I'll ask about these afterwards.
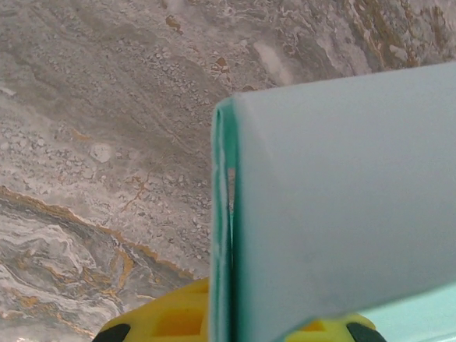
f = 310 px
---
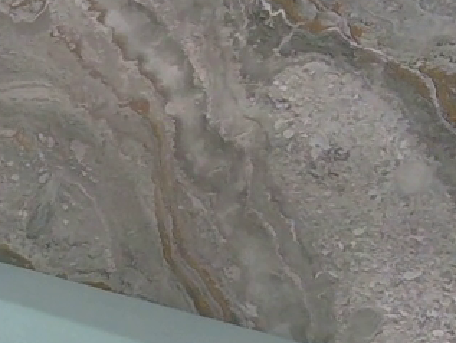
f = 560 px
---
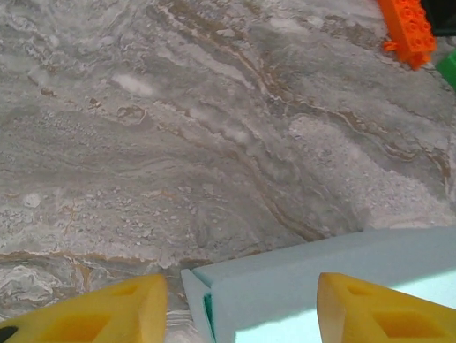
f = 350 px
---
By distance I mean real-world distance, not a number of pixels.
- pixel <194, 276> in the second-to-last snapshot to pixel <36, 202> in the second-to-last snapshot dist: 83 millimeters
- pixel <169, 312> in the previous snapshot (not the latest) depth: 210 millimeters
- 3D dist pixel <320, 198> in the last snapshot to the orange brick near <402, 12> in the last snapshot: 208 millimeters
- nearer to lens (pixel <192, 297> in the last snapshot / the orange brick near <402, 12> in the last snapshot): pixel <192, 297> in the last snapshot
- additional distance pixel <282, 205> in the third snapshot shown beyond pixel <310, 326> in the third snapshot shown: 138 millimeters
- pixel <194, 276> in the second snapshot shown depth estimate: 220 millimeters
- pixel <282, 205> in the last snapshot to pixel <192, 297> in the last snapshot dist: 102 millimeters
